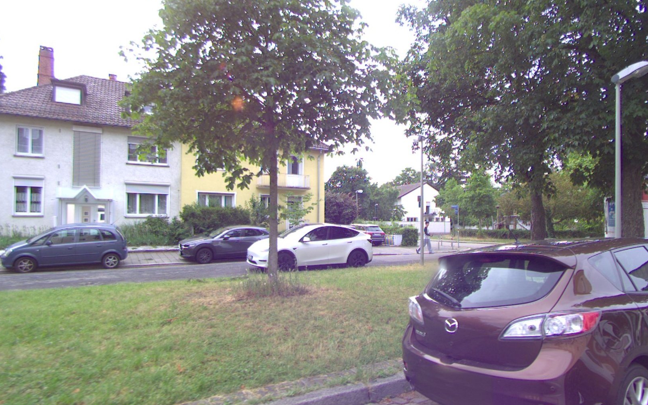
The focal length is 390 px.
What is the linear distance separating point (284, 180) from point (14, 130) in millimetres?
15073

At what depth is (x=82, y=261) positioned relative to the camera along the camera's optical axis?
49.4 ft

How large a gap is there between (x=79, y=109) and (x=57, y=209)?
5.49 meters

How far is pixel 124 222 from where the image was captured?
74.9ft

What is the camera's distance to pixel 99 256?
15.3m

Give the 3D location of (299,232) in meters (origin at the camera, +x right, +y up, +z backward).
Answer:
(-0.83, -1.00, -13.46)

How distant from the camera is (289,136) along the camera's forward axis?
8660 mm

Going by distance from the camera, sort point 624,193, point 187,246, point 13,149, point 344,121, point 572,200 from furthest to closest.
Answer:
point 572,200
point 13,149
point 187,246
point 624,193
point 344,121

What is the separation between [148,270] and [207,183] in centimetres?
1243

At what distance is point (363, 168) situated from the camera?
5825cm

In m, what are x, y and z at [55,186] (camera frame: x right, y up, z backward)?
(-14.31, 0.83, -21.44)

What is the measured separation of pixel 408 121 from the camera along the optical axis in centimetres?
767

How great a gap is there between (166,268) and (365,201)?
4823 centimetres

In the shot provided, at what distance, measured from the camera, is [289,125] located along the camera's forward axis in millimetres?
7224

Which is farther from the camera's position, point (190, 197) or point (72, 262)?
point (190, 197)

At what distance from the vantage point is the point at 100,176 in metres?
22.5

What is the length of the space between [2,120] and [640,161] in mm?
27139

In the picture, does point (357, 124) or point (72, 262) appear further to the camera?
point (72, 262)

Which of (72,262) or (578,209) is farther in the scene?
(578,209)

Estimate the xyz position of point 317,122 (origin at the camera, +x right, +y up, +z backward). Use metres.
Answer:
(-0.14, 1.63, -8.41)

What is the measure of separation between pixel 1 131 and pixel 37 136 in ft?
4.79

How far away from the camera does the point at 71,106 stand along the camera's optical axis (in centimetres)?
2265

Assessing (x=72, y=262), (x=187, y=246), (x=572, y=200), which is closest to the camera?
(x=72, y=262)
